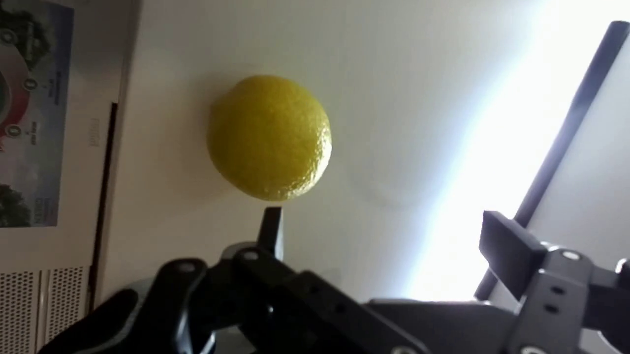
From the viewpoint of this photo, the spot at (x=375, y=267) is 36.8 cm away.
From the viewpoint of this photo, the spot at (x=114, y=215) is 20.8 cm away.
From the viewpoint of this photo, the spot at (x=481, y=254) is 15.8 cm away.
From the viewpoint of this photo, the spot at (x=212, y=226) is 24.6 cm away.
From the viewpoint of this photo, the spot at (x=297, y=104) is 18.2 cm away.
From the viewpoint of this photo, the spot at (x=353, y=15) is 23.8 cm away.
